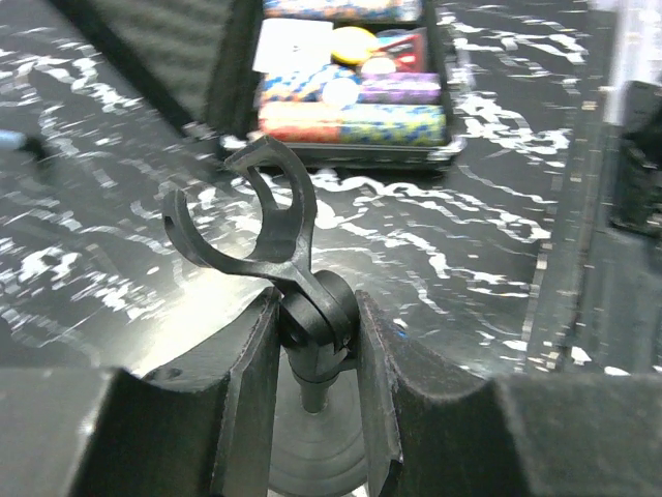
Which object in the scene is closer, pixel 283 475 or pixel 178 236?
pixel 178 236

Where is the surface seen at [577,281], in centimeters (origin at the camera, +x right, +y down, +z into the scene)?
(20.8, 2.4, 32.7)

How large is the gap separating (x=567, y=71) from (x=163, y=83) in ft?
1.39

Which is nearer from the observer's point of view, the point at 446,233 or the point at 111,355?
the point at 111,355

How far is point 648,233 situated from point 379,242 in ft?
0.76

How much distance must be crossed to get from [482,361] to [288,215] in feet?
0.73

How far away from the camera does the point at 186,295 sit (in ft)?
1.05

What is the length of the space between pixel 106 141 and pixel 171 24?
0.438 ft

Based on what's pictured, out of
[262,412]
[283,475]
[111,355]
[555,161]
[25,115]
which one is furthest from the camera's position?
[25,115]

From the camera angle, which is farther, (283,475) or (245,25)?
(245,25)

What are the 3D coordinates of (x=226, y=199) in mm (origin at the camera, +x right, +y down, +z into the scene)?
(-87, -47, 363)

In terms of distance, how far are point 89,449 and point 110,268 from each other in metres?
0.34

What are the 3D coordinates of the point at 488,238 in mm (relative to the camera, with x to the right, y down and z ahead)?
(140, -11, 343)

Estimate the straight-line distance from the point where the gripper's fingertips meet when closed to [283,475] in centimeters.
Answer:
15.2

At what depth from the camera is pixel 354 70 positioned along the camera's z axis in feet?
1.38

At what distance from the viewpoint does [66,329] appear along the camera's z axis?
30.5 cm

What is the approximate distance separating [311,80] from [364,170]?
9.8cm

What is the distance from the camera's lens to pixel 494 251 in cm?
33.7

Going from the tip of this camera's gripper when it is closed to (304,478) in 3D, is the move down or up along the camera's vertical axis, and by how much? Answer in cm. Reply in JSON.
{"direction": "down", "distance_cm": 12.0}

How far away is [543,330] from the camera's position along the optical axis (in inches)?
12.11

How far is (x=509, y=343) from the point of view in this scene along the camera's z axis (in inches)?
11.81

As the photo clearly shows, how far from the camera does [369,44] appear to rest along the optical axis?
1.402 feet

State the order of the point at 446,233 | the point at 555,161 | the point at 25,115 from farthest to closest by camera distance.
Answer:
the point at 25,115
the point at 555,161
the point at 446,233

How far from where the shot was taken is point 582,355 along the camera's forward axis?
11.76 inches

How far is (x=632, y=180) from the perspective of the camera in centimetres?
36.8

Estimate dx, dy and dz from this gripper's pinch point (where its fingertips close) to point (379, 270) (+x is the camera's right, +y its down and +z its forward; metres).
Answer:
(0.047, -0.003, 0.180)

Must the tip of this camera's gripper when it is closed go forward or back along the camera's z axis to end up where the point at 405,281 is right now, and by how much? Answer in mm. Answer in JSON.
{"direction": "forward", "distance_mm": 175}
